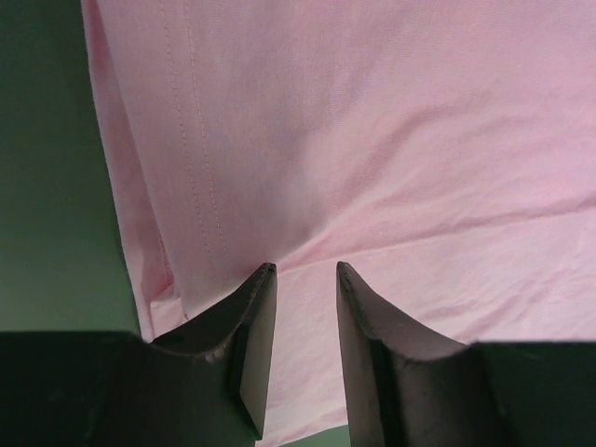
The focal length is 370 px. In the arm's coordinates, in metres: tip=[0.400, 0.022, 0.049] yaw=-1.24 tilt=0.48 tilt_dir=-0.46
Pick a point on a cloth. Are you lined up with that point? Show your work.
Cloth: at (408, 140)
Going straight down, the gripper lands at: (289, 243)
Offset right in the image ~ 0.059 m
Offset up in the image ~ 0.040 m
Image right, in the arm's axes = (cos(yaw), sin(yaw)) = (cos(-1.24), sin(-1.24)) = (0.325, -0.946)
Image up, in the arm's axes = (-sin(yaw), cos(yaw)) = (0.946, 0.325)
Move = offset right * image right + offset up * image up = 0.059 * (0.325, -0.946) + 0.040 * (0.946, 0.325) = (0.057, -0.043) m
New position = tip + move = (0.400, 0.022) + (0.057, -0.043) = (0.457, -0.021) m
Distance to move = sqrt(0.057**2 + (-0.043)**2) = 0.071 m
Lined up (within 0.02 m)? 0.071 >= 0.02, so no
